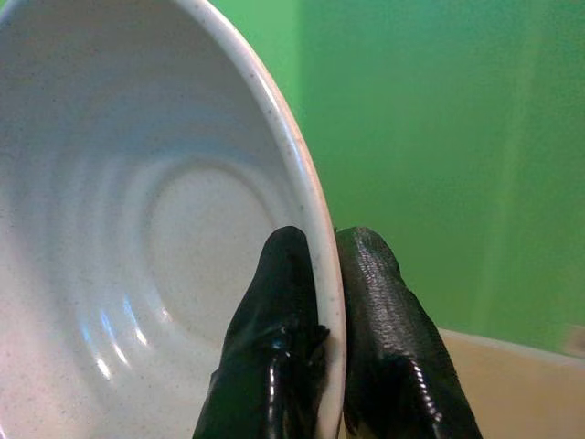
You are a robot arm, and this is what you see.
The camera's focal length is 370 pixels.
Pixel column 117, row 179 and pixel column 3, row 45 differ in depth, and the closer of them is pixel column 3, row 45.
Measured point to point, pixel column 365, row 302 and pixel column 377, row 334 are 0.6 cm apart.
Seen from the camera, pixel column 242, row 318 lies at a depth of 6.6 cm.
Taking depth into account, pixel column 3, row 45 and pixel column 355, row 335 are 12.8 cm apart.
